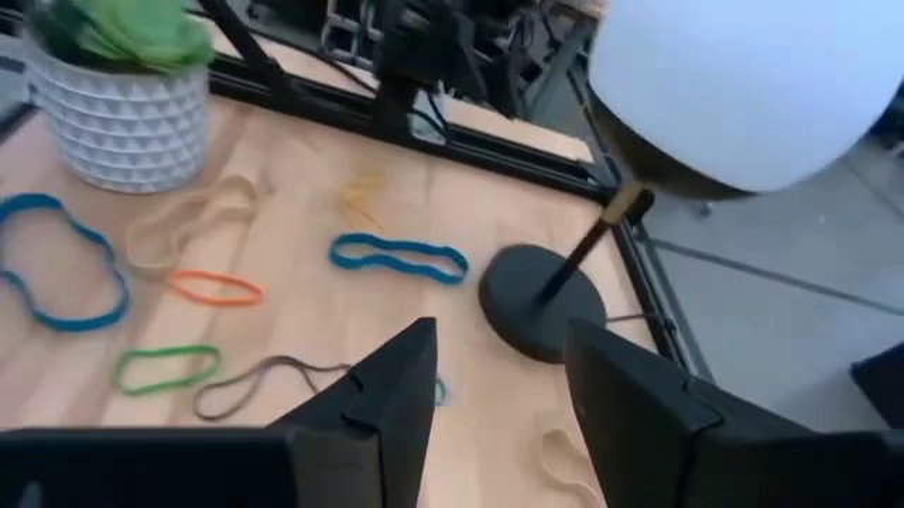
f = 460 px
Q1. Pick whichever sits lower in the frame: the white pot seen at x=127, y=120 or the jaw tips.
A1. The jaw tips

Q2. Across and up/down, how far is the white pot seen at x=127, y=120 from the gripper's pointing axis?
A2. Left 287 mm / up 29 mm

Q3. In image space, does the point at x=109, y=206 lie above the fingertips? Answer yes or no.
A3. Yes

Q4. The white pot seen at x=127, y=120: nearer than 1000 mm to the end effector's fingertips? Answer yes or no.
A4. Yes

